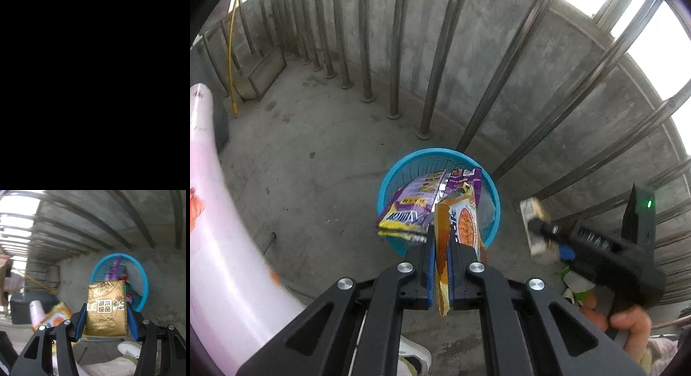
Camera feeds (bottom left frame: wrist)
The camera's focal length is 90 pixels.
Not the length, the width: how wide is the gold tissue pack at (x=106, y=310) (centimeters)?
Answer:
4.7
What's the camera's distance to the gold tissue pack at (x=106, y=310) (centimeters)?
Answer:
9.9
